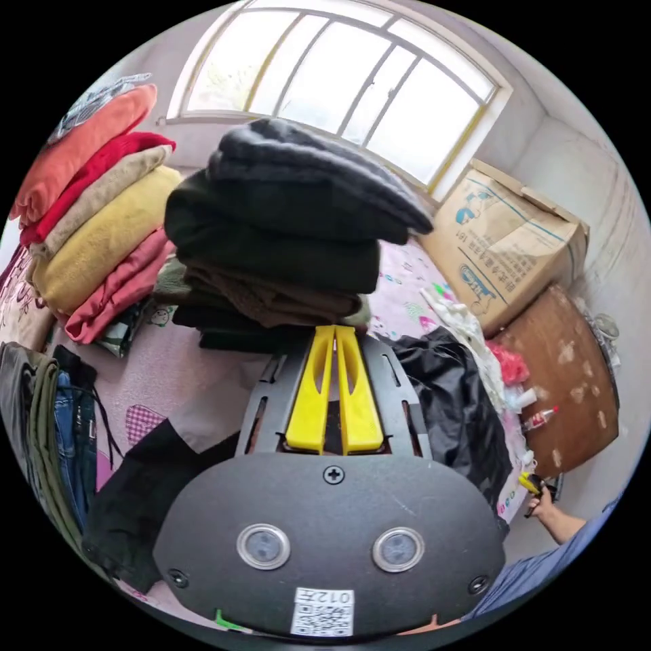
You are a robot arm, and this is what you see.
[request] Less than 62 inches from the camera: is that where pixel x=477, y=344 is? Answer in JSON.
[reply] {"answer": true}
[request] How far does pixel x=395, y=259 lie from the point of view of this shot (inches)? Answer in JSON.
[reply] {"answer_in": 41}
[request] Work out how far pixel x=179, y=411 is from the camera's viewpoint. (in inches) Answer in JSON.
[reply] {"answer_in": 10}
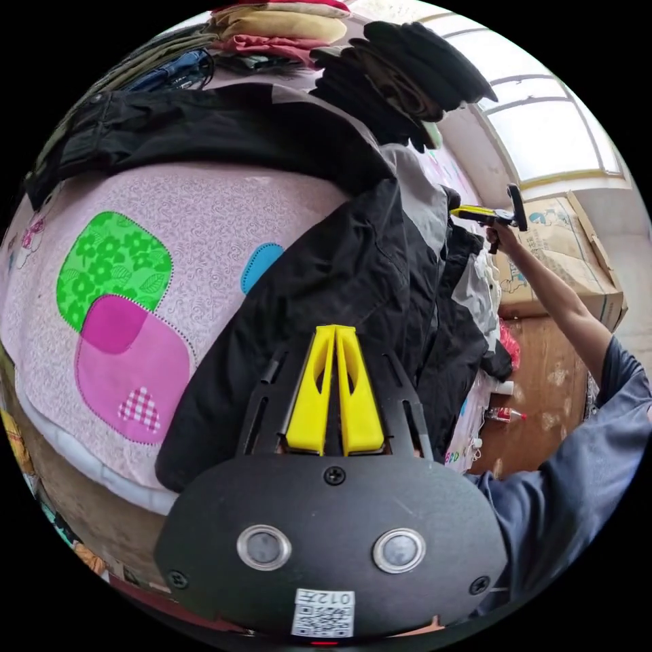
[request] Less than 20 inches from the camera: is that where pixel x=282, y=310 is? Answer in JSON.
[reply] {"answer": true}
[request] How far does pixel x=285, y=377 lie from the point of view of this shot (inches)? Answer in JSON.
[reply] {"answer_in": 3}
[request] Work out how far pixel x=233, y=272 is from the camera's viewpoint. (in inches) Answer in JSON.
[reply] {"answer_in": 7}
